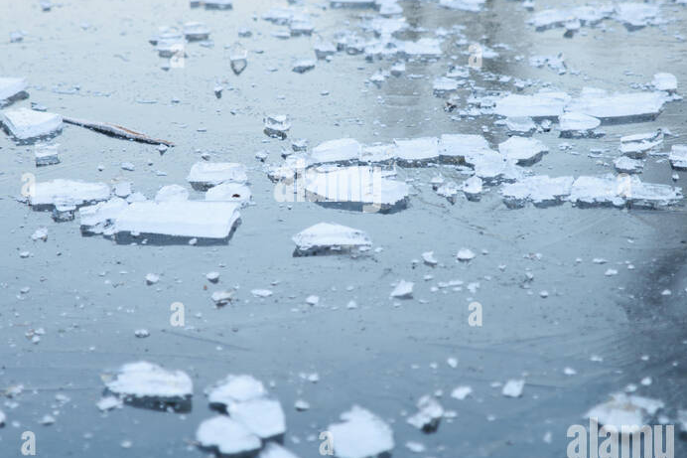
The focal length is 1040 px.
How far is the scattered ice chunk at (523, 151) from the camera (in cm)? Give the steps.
Edge pixels: (498, 145), (547, 152)
Real size ≈ 18.6 cm
Size in pixels = √((547 − 498)² + (152 − 145)²) = 49 px
Depth = focal length × real size / size in pixels = 1040 × 18.6 / 49 = 394.8 cm
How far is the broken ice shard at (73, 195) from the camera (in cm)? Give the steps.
Edge pixels: (28, 192), (110, 196)
Real size ≈ 29.9 cm
Size in pixels = √((110 − 28)² + (196 − 192)²) = 82 px
Depth = focal length × real size / size in pixels = 1040 × 29.9 / 82 = 379.2 cm
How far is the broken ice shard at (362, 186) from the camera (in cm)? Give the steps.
Edge pixels: (303, 184), (408, 191)
Real size ≈ 38.0 cm
Size in pixels = √((408 − 303)² + (191 − 184)²) = 105 px
Depth = focal length × real size / size in pixels = 1040 × 38.0 / 105 = 376.4 cm
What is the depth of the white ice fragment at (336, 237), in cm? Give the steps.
Edge pixels: (292, 241), (368, 237)
Real size ≈ 24.8 cm
Size in pixels = √((368 − 292)² + (241 − 237)²) = 76 px
Depth = focal length × real size / size in pixels = 1040 × 24.8 / 76 = 339.4 cm
